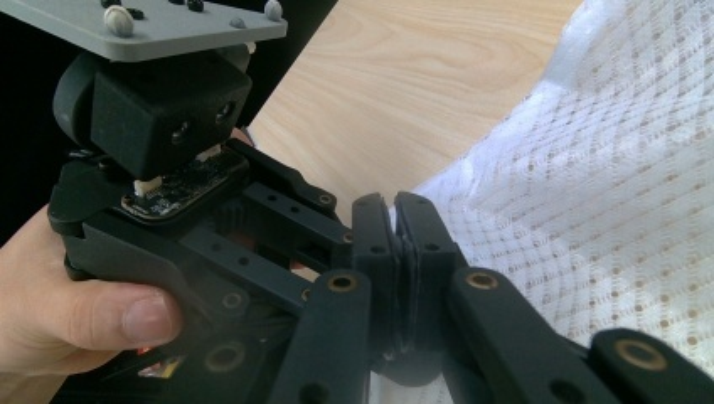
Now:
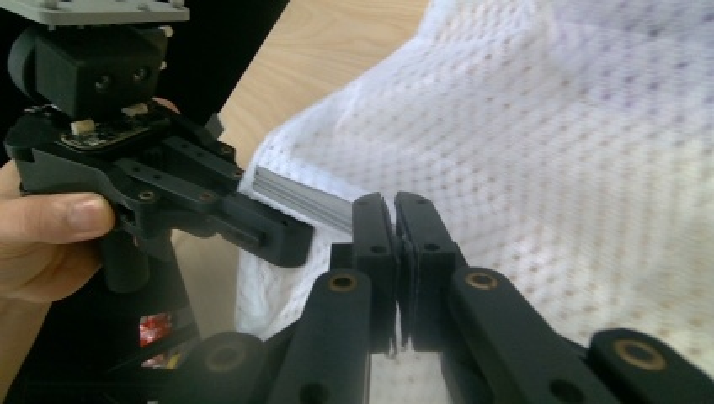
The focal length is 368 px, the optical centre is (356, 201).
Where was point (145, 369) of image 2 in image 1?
[141, 378]
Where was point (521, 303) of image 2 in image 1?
on the gripper
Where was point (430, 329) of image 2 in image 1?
on the gripper
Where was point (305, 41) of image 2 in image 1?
[354, 54]
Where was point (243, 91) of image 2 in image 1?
[277, 104]
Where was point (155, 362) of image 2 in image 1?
[151, 370]
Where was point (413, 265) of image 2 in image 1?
on the gripper
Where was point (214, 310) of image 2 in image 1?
hidden
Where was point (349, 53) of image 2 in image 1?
[413, 71]
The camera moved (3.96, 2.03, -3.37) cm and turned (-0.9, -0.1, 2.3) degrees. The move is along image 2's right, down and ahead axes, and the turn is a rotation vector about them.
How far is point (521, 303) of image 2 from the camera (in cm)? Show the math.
Same point in image 1: it moves with the camera, so can't triangulate
Estimated depth ≈ 6.2 cm
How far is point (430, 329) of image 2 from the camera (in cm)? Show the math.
Same point in image 1: it moves with the camera, so can't triangulate
Estimated depth ≈ 7.6 cm
